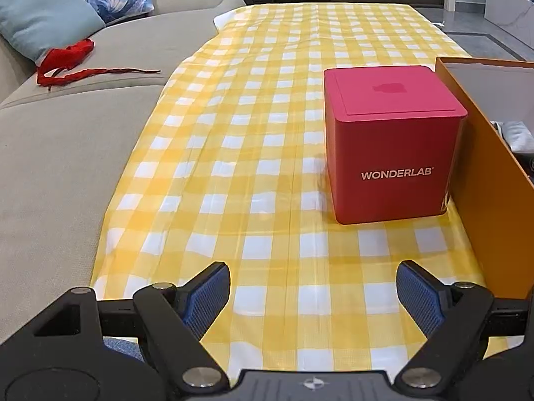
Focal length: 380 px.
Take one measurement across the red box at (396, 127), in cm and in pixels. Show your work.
True size ≈ 15.4 cm
Endpoints: (394, 66), (399, 218)
Apparent size = √((399 − 394)² + (218 − 66)²) = 152 px
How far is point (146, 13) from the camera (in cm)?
124.9
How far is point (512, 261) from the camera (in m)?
0.244
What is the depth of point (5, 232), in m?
0.368
